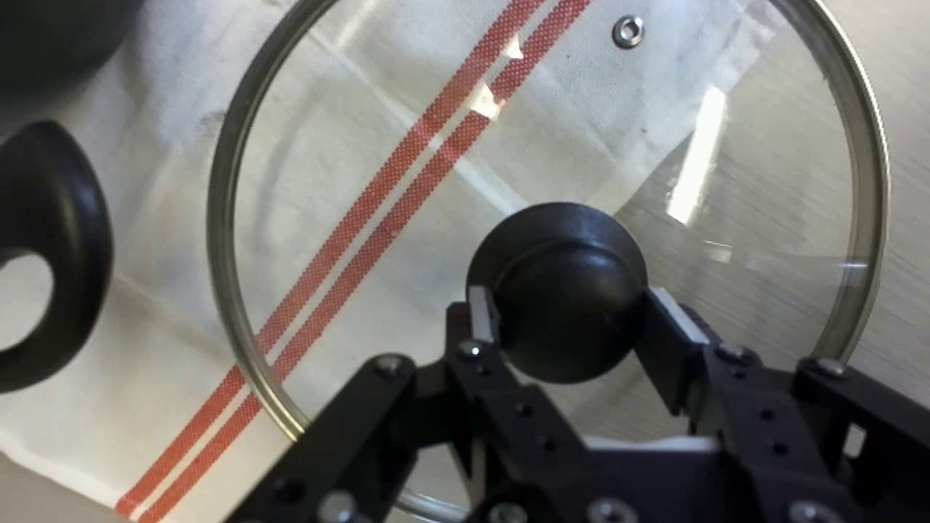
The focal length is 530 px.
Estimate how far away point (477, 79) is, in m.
0.226
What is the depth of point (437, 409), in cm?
11.8
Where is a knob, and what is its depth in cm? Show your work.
Location: (559, 286)
Edges: (521, 211), (610, 369)
Apparent span = √((610 - 521)² + (369 - 211)²) = 181 px
Actual span ≈ 5.8 cm
Distance = focal length · actual span / apparent span = 530 · 5.8 / 181 = 17.0 cm
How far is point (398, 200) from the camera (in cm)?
24.2
